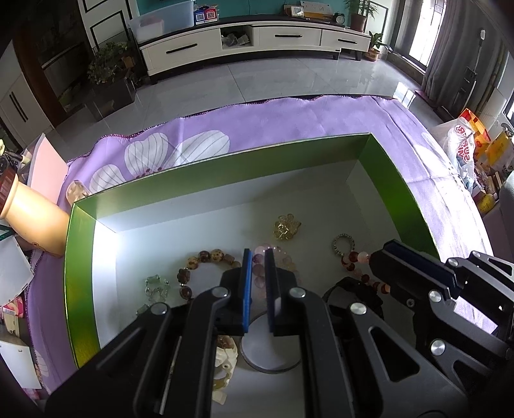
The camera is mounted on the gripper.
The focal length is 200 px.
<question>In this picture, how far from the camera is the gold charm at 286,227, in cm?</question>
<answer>17.3 cm</answer>
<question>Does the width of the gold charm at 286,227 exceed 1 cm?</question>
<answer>Yes</answer>
